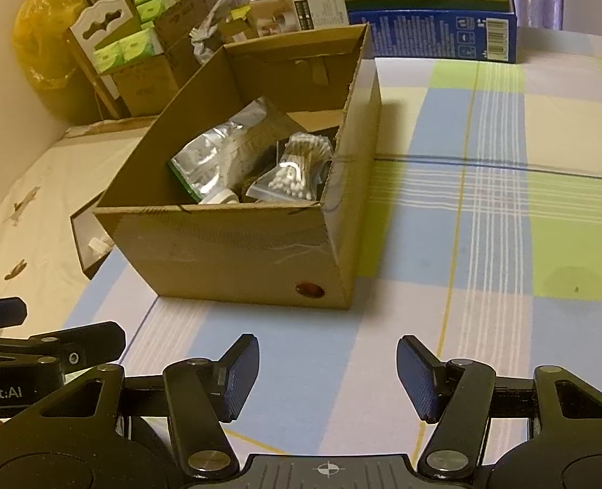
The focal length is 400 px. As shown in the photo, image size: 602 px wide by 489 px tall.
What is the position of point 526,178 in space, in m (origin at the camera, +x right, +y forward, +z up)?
(0.252, 0.402, 0.075)

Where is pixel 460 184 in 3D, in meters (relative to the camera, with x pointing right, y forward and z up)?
(0.175, 0.421, 0.066)

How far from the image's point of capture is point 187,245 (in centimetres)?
32.7

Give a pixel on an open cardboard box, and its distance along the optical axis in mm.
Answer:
(231, 246), 312 mm

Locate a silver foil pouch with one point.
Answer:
(221, 154)

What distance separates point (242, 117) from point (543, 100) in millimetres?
418

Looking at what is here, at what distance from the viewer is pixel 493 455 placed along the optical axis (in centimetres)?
21.5

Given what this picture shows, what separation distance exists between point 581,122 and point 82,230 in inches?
40.60

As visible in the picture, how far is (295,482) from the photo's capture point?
0.173 ft

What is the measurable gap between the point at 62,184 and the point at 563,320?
4.863 feet

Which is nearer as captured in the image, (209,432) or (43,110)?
(209,432)

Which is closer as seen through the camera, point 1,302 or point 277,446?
point 1,302

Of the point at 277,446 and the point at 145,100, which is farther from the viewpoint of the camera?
the point at 145,100

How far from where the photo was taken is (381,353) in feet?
1.046

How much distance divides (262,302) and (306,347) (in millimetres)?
63

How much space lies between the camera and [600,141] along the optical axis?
40.4 cm

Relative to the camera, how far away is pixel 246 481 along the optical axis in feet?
0.173

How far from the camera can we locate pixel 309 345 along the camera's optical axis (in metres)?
0.341

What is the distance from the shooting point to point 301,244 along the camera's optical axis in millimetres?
292
